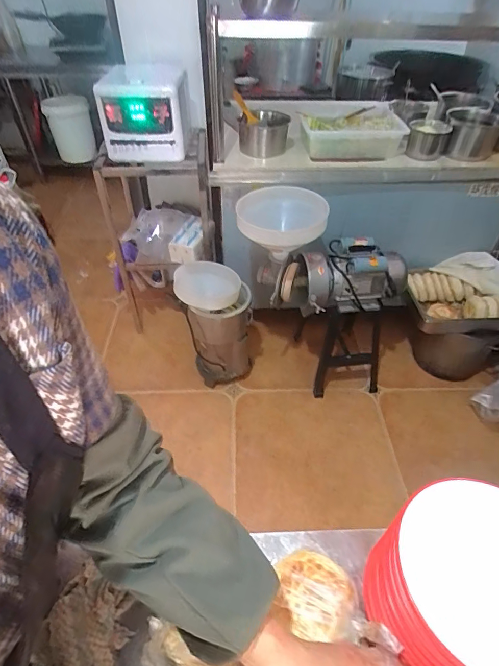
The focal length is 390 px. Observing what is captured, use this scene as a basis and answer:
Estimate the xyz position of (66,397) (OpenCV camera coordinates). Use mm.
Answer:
(-120, 42, 253)

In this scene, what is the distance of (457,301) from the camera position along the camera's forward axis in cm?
159.5

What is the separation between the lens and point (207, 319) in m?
1.398

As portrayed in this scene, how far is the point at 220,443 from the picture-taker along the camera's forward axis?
1.568 meters

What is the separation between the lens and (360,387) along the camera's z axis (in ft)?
5.545

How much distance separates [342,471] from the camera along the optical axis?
1.433 meters

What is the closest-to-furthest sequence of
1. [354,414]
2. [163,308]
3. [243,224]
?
1. [243,224]
2. [354,414]
3. [163,308]

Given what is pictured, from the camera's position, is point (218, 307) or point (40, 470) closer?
point (40, 470)

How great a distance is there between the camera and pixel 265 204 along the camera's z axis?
4.425 feet

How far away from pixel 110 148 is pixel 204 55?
0.464 metres

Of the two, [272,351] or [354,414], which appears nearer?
[354,414]

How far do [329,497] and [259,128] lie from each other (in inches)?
51.35

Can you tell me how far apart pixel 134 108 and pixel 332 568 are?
53.37 inches

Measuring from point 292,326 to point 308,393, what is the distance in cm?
37.2

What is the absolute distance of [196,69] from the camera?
1.402 metres

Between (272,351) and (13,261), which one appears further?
(272,351)

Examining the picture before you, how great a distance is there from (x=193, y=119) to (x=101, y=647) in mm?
1576

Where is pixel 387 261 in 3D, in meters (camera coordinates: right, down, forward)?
(0.487, -0.252, 1.373)

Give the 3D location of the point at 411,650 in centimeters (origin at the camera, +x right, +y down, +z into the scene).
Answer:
(14.7, 28.7, 35.1)

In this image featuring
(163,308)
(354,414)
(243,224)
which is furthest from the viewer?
(163,308)

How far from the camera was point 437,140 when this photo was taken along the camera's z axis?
1476mm

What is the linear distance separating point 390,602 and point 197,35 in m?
1.655

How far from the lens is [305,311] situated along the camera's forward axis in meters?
1.458
